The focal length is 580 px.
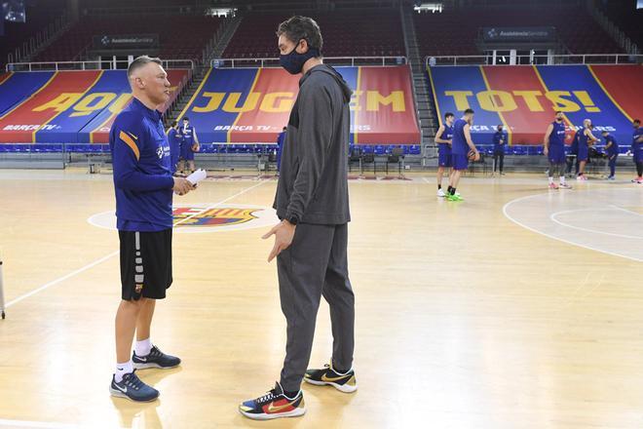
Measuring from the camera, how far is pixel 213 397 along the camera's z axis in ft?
9.29

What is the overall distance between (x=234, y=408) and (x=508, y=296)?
260 centimetres

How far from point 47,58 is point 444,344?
1067 inches

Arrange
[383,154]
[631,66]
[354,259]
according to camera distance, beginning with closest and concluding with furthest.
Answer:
[354,259]
[383,154]
[631,66]

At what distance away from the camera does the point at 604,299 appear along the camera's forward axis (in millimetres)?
4445

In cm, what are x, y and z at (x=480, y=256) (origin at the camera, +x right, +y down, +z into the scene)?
(163, 43, 597)

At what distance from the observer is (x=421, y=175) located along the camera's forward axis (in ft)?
54.1

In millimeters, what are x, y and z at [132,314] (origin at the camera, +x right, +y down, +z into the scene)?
(-941, 496, 2893)

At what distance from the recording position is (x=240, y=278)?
5.07 m

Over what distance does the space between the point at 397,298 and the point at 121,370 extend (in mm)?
2262

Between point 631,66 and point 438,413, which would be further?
point 631,66

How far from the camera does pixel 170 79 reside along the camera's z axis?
22938 millimetres

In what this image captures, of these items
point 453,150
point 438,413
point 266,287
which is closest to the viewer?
point 438,413

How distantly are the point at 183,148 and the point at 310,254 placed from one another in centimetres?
1399

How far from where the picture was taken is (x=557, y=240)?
683 cm

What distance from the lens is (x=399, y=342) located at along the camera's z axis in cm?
355

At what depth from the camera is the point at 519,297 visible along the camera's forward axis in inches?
177

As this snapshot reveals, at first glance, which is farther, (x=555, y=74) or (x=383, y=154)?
(x=555, y=74)

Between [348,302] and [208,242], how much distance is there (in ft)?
13.3

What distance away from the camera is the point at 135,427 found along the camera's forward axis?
8.34 feet

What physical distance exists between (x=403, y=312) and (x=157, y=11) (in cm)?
2980

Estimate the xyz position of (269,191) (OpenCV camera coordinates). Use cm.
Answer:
(-108, -48, 1211)

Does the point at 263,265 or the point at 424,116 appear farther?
the point at 424,116
